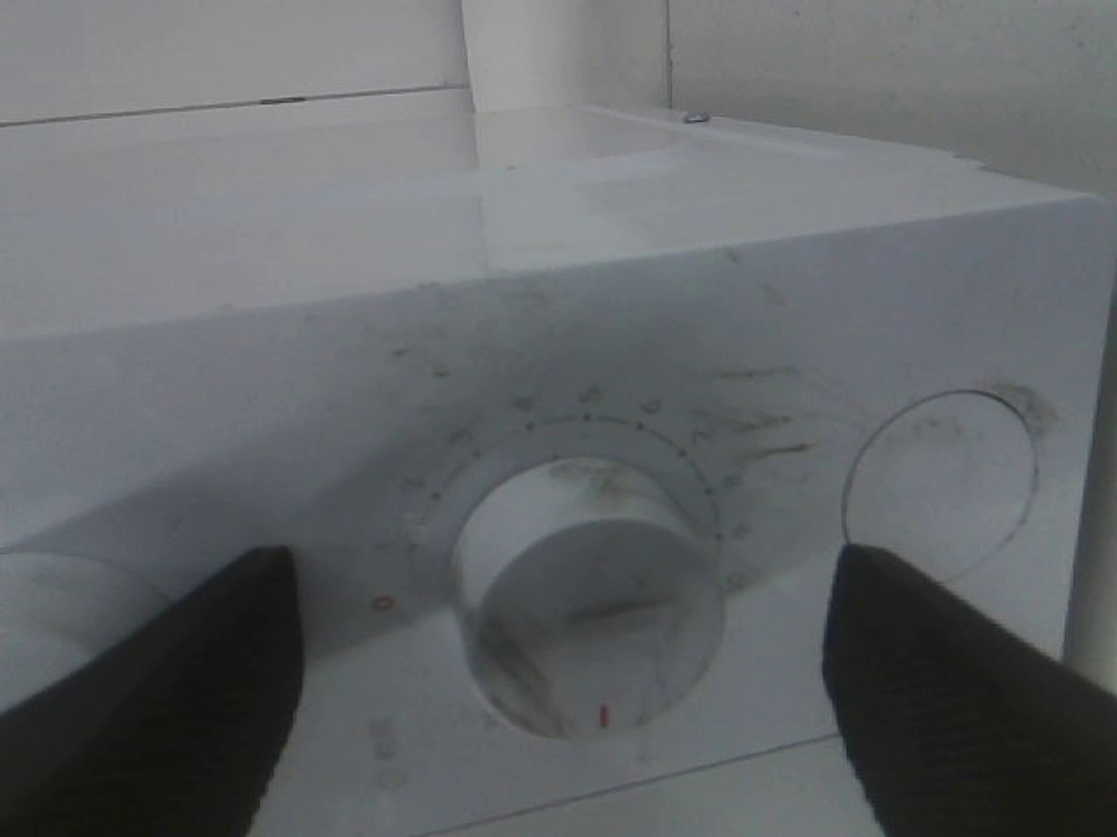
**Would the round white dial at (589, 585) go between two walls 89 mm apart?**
yes

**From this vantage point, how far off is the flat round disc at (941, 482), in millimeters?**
144 mm

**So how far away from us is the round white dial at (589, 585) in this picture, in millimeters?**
116 mm

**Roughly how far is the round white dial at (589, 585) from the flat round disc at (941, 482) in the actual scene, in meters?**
0.066 m

